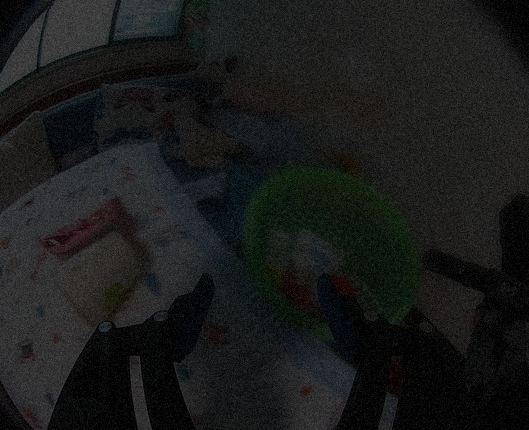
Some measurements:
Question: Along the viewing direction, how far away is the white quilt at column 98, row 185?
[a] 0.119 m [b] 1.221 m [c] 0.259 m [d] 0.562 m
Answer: [c] 0.259 m

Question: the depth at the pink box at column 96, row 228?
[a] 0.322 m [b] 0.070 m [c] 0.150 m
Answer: [c] 0.150 m

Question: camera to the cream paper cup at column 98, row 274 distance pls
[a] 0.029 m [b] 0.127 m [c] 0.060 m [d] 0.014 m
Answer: [b] 0.127 m

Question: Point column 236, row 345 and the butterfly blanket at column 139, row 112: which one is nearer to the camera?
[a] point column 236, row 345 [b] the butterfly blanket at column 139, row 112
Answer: [a] point column 236, row 345

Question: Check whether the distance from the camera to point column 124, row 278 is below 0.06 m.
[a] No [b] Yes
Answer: [a] No

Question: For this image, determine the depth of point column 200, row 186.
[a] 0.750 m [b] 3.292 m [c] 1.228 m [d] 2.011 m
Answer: [a] 0.750 m

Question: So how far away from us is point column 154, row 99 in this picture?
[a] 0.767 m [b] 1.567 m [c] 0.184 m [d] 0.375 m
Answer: [a] 0.767 m

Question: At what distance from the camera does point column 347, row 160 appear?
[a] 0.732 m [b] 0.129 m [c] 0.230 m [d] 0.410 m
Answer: [a] 0.732 m

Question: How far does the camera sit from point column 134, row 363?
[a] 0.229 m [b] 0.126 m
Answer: [b] 0.126 m

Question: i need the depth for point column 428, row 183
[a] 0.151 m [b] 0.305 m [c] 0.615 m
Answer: [c] 0.615 m

